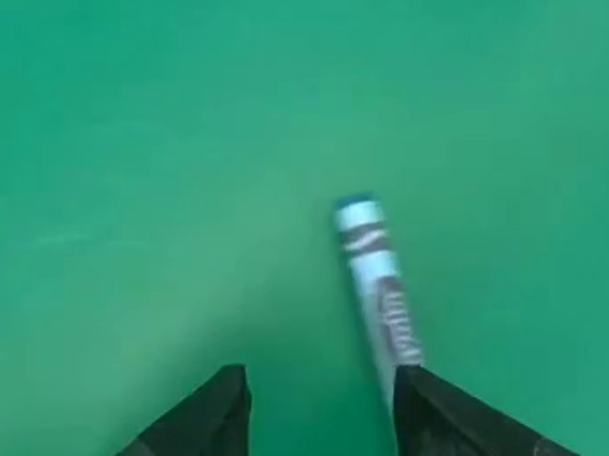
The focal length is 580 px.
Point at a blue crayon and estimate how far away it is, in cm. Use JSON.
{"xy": [380, 301], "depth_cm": 12.7}
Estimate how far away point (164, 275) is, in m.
0.13
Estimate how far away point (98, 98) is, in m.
0.13
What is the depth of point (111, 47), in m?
0.14
